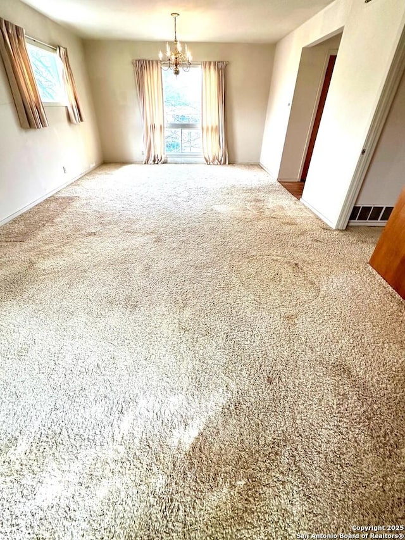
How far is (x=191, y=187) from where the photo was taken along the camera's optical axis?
14.0 ft

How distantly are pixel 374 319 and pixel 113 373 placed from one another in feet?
5.61

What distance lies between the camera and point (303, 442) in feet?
3.38

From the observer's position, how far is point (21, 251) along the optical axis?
2336 millimetres

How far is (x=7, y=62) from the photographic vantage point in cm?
275

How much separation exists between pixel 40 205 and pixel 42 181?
0.42 meters

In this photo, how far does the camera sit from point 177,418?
1.11m

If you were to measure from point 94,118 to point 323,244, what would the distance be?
5509 mm

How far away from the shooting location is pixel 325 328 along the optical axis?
1574 millimetres

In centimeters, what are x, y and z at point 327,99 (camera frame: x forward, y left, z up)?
(294, -152, 208)

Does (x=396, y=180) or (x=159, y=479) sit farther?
(x=396, y=180)

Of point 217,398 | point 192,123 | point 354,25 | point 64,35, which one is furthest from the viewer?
point 192,123

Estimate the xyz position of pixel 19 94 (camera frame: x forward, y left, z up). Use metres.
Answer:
(2.88, 2.19, 2.10)

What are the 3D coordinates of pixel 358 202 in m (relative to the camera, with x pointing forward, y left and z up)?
(2.74, -1.77, 0.77)

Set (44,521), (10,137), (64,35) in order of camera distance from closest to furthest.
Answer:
(44,521) < (10,137) < (64,35)

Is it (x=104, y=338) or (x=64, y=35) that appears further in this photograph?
(x=64, y=35)

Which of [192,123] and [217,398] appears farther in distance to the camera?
[192,123]

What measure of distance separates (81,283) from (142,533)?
1583 mm

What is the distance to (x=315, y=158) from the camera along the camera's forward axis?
10.6 feet

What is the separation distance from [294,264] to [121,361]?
5.43 ft

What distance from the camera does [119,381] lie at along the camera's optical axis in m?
1.26

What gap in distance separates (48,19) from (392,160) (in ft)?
16.5

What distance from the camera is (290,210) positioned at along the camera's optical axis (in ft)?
11.0
